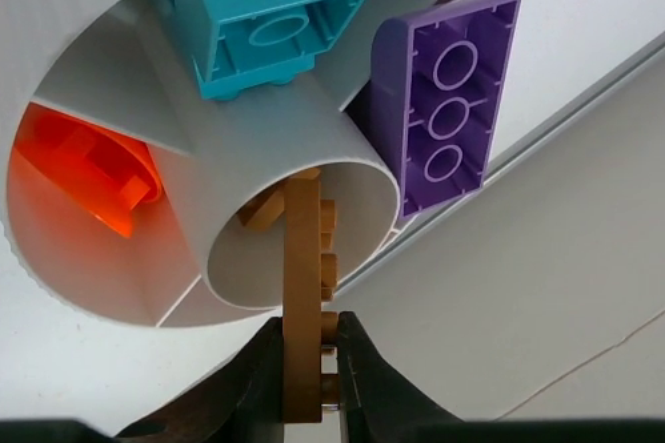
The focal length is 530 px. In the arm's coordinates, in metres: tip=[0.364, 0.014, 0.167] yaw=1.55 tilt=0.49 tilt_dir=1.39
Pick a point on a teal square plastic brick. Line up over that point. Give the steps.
Teal square plastic brick: pixel (265, 0)
Where the gripper would land: (248, 212)
Error right in the picture ≈ 0.004 m
Error up in the picture ≈ 0.085 m
Picture right, in the arm's axes = (cos(yaw), sin(yaw)) = (cos(1.55), sin(1.55)) = (0.021, 1.000)
Picture up, in the arm's axes = (-sin(yaw), cos(yaw)) = (-1.000, 0.021)
Move = error right · picture right + error up · picture up = 0.004 · (0.021, 1.000) + 0.085 · (-1.000, 0.021) = (-0.085, 0.006) m
Target = tip + move = (0.364, 0.014) + (-0.085, 0.006) = (0.279, 0.020) m
Length of the move = √((-0.085)² + 0.006²) = 0.085 m
Already lined up (within 0.02 m)? 0.085 ≥ 0.02, so no
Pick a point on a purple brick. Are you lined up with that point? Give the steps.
Purple brick: pixel (440, 56)
Where the gripper would land: (248, 212)
Error right in the picture ≈ 0.052 m
Error up in the picture ≈ 0.055 m
Picture right, in the arm's axes = (cos(yaw), sin(yaw)) = (cos(1.55), sin(1.55)) = (0.021, 1.000)
Picture up, in the arm's axes = (-sin(yaw), cos(yaw)) = (-1.000, 0.021)
Move = error right · picture right + error up · picture up = 0.052 · (0.021, 1.000) + 0.055 · (-1.000, 0.021) = (-0.054, 0.053) m
Target = tip + move = (0.364, 0.014) + (-0.054, 0.053) = (0.310, 0.067) m
Length of the move = √((-0.054)² + 0.053²) = 0.076 m
Lined up (within 0.02 m)? 0.076 ≥ 0.02, so no
